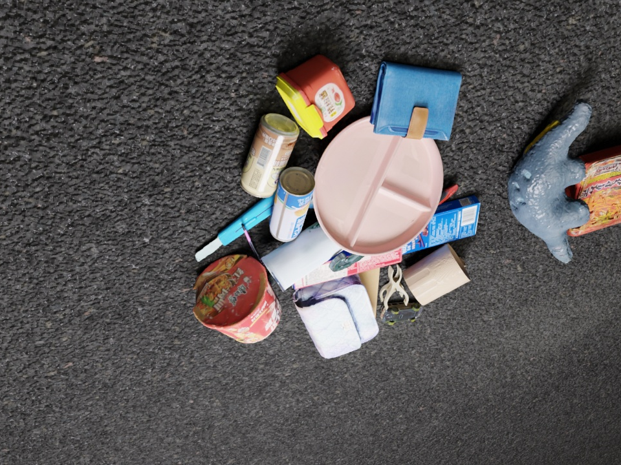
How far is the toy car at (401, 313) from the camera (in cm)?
124.8
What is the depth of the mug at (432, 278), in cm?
116.3
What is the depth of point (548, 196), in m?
1.016
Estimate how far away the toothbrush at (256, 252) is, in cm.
102.5
